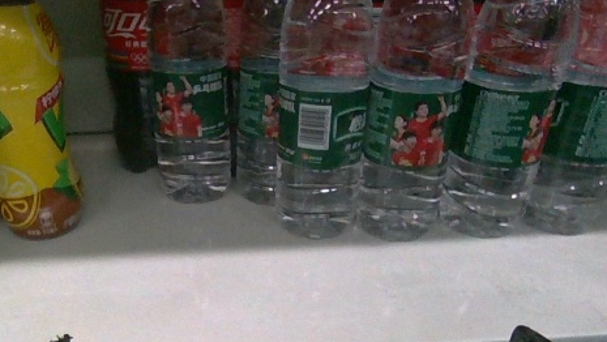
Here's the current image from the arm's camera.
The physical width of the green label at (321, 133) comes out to 57 mm.
